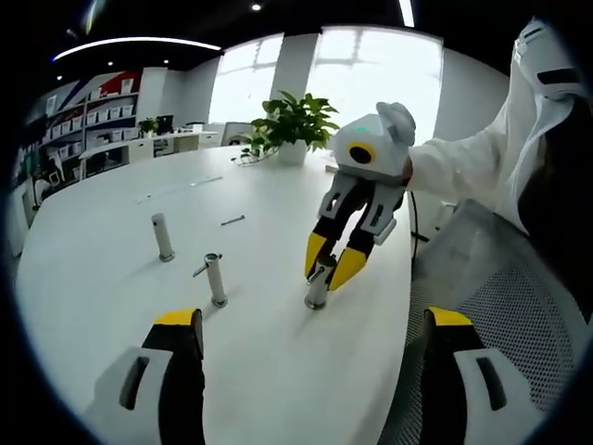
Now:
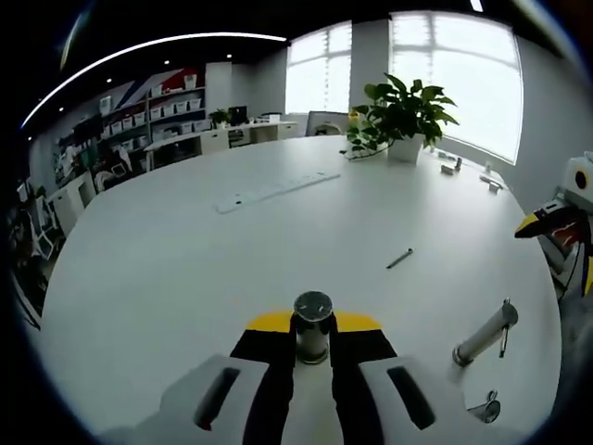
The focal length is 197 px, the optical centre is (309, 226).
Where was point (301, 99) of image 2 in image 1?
[224, 109]
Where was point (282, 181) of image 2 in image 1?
[180, 182]
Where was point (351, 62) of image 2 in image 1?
[275, 74]
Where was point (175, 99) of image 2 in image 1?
[110, 104]
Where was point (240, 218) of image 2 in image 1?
[148, 205]
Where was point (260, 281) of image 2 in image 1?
[152, 231]
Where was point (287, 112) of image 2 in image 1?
[210, 122]
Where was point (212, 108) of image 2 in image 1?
[142, 115]
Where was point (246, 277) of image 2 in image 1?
[146, 230]
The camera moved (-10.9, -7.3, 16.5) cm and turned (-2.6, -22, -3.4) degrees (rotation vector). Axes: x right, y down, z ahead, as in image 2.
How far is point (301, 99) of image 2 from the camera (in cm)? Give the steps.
Match in image 1: (224, 109)
Lens distortion: too large to triangulate
Depth: about 326.9 cm
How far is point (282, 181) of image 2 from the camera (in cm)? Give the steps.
Match in image 1: (180, 182)
Lens distortion: too large to triangulate
Depth: about 42.9 cm
